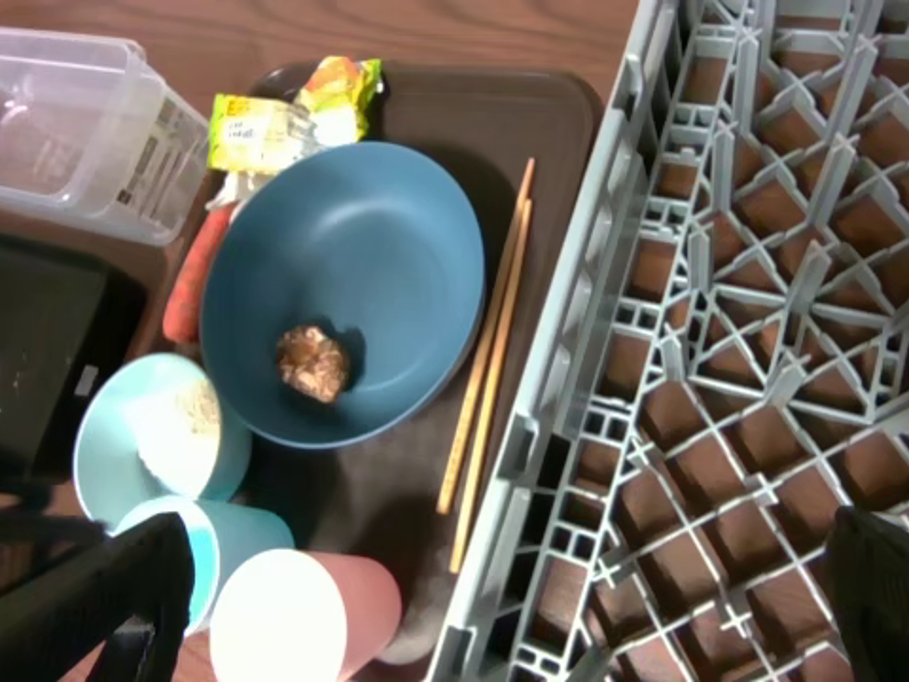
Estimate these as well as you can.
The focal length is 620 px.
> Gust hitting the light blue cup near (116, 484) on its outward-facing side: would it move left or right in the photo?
right
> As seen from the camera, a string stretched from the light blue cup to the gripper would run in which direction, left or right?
right
